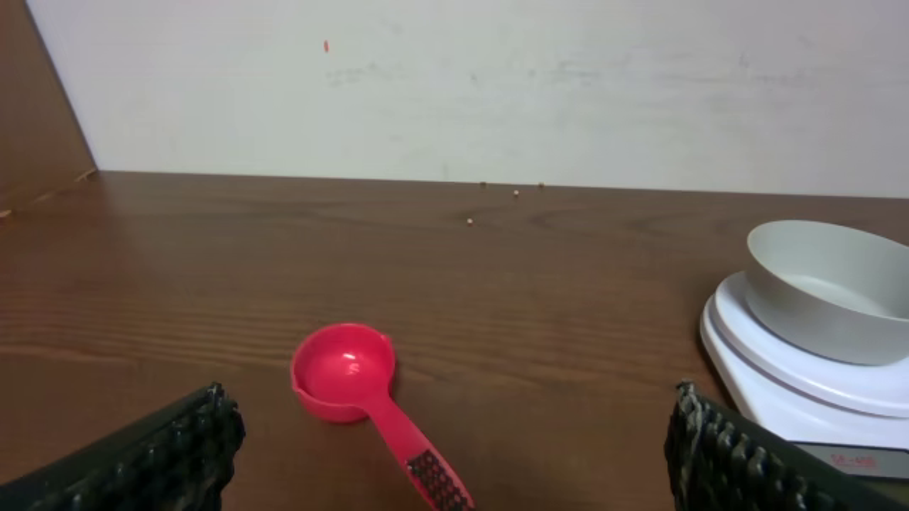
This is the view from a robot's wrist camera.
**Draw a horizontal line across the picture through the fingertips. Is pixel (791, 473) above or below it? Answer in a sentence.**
In the picture, pixel (791, 473) is below the fingertips.

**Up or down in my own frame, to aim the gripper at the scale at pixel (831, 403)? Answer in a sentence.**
For pointing at the scale at pixel (831, 403), the required vertical shift in the gripper's own frame is down.

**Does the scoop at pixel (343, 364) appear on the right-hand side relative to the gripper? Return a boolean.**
false

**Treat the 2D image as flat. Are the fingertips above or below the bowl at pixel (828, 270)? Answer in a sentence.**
In the 2D image, the fingertips are below the bowl at pixel (828, 270).

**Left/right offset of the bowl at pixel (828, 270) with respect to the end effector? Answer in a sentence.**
To line the gripper up with the bowl at pixel (828, 270), it needs to move 27.8 cm to the right.

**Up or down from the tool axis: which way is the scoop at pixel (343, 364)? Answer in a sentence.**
In the tool frame, the vertical direction toward the scoop at pixel (343, 364) is down.

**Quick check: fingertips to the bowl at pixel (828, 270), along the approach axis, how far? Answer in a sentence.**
The gripper's remaining advance to be level with the bowl at pixel (828, 270) is 23.3 cm.

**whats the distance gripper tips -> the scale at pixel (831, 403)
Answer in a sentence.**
From the end effector fingertips to the scale at pixel (831, 403) it is 28.3 cm.

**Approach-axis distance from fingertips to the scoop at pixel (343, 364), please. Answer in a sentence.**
Measured along the approach axis, the fingertips are short of the scoop at pixel (343, 364) by 17.6 cm.

